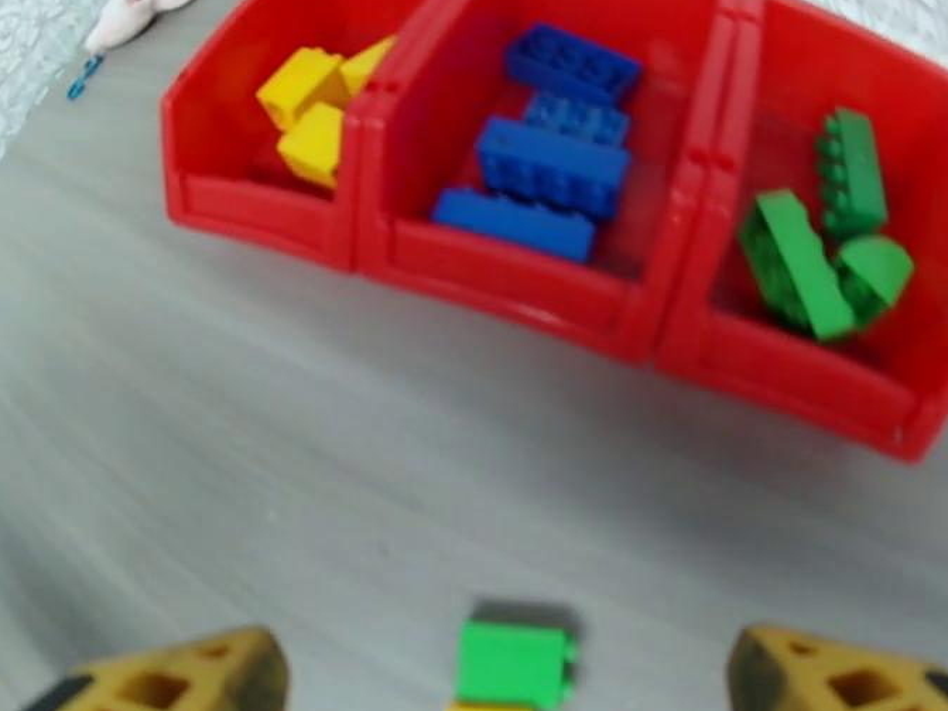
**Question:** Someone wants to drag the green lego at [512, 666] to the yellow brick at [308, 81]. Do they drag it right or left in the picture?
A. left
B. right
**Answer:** A

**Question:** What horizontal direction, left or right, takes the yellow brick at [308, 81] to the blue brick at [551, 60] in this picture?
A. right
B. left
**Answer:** A

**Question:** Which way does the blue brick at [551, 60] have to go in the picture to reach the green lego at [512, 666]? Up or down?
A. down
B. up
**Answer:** A

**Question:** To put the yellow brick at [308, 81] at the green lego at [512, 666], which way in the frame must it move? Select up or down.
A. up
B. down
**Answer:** B

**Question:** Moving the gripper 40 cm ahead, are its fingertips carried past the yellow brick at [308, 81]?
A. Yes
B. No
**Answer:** A

